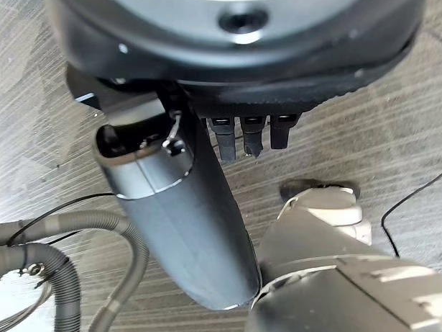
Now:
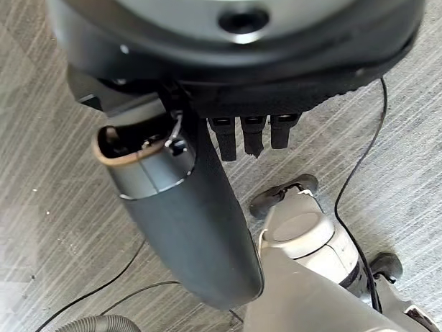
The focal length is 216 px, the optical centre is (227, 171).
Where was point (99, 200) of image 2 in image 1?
hidden
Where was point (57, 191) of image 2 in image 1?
hidden
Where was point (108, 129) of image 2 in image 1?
on the gripper
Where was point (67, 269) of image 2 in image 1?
[92, 172]
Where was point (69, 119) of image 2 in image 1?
hidden
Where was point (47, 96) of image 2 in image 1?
hidden
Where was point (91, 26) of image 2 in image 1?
on the gripper
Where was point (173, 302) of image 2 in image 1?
hidden
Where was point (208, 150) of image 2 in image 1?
on the gripper
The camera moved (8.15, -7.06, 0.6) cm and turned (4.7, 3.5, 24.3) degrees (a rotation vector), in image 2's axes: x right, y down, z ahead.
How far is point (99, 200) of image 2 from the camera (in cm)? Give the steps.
In image 1: hidden, so can't triangulate
Depth by eye ≈ 76.4 cm
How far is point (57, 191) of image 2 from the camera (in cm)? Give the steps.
In image 1: hidden, so can't triangulate
Depth by eye ≈ 82.3 cm
